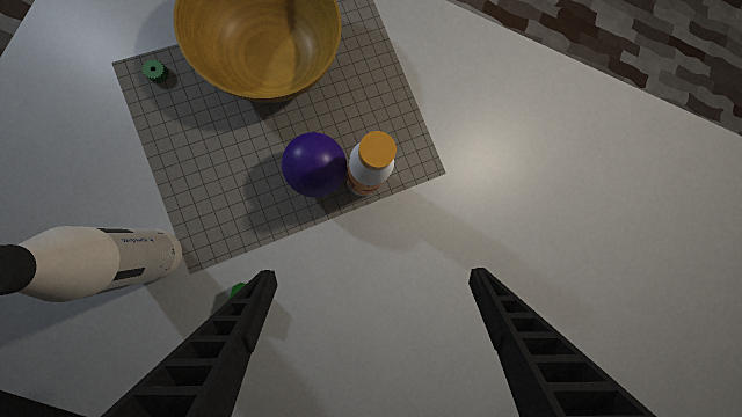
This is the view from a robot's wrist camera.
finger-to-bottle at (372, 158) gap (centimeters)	11.9
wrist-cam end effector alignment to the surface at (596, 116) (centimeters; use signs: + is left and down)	[-31.4, -0.1]
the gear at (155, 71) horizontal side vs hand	left
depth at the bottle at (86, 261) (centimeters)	20.6
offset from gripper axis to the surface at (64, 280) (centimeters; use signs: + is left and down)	[+20.8, +4.4]
